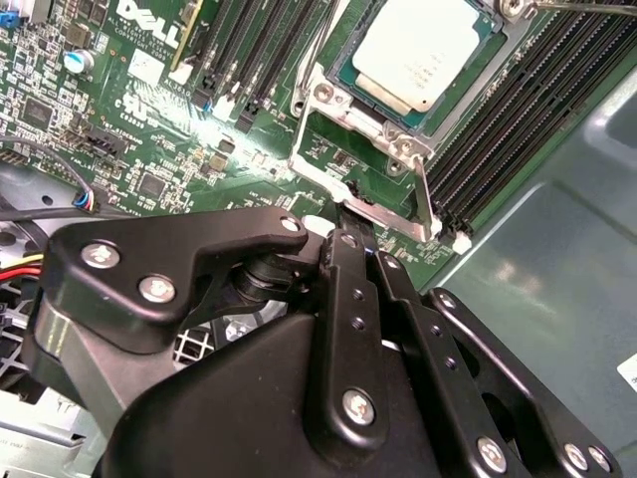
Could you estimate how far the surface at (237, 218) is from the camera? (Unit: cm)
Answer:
Maybe 10.5 cm.
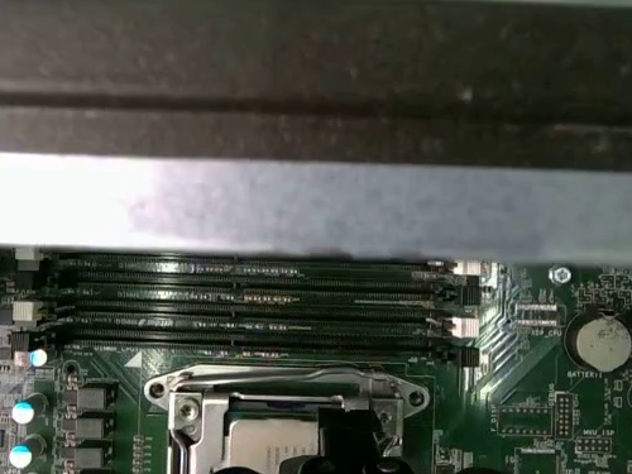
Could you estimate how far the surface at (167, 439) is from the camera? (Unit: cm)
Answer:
Maybe 17.9 cm.
